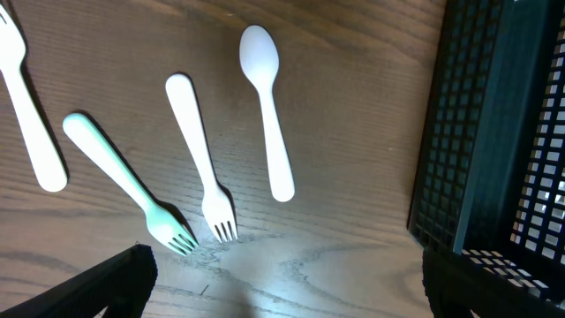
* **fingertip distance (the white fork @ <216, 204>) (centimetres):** 18.4
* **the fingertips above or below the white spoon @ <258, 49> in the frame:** below
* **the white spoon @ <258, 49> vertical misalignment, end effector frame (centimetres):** up: 4.8
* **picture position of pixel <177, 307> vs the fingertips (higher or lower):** lower
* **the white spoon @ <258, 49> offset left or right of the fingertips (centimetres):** left: 2.3
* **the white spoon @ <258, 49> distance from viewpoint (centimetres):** 25.1
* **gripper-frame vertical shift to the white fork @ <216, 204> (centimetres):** down: 8.4
